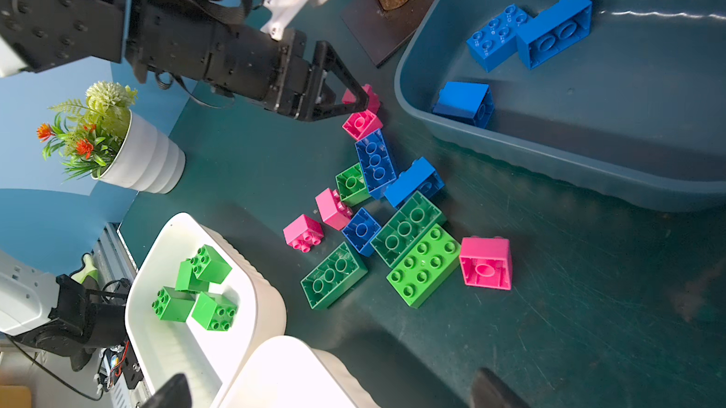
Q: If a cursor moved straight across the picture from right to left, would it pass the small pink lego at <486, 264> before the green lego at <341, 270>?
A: yes
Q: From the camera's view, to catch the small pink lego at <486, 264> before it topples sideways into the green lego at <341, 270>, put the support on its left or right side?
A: left
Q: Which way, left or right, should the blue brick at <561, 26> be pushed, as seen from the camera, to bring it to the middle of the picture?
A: left
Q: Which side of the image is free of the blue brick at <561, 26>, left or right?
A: left
